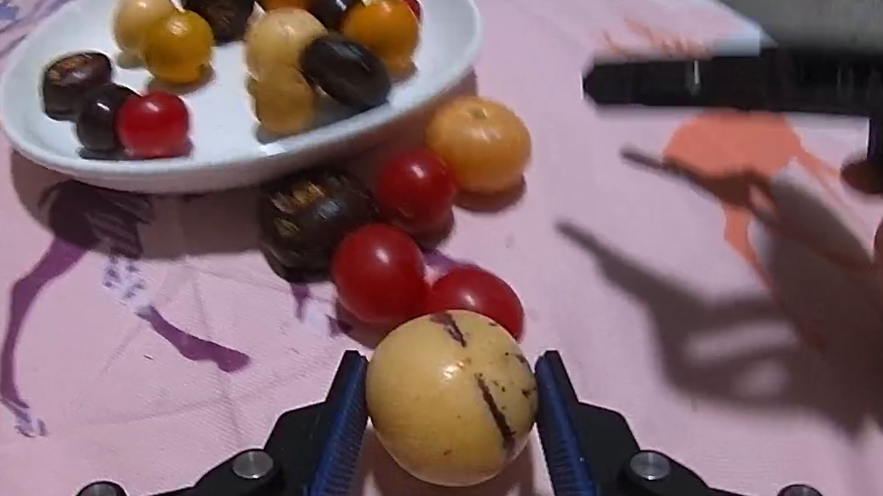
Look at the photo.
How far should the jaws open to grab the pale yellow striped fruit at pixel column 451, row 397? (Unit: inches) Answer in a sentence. The pale yellow striped fruit at pixel column 451, row 397 is roughly 1.4 in across.
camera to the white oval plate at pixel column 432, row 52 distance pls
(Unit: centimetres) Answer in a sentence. In camera coordinates, the white oval plate at pixel column 432, row 52 has a depth of 26.0 cm.
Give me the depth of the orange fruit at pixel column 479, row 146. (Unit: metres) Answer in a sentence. From where the picture was taken, the orange fruit at pixel column 479, row 146 is about 0.191 m away.
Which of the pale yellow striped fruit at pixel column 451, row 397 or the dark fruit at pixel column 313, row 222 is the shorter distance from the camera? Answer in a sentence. Comparing the pale yellow striped fruit at pixel column 451, row 397 with the dark fruit at pixel column 313, row 222, the nearer to the camera is the pale yellow striped fruit.
